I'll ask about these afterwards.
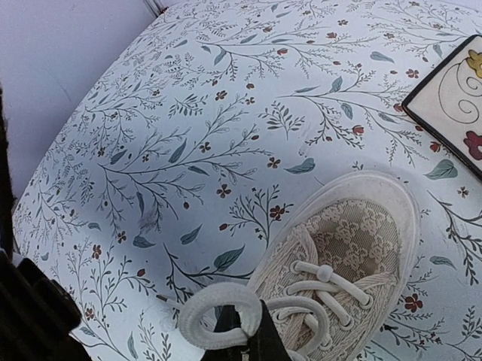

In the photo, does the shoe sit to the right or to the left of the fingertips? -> right
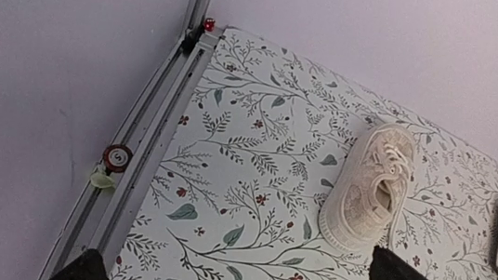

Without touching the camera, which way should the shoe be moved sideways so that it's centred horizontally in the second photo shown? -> left
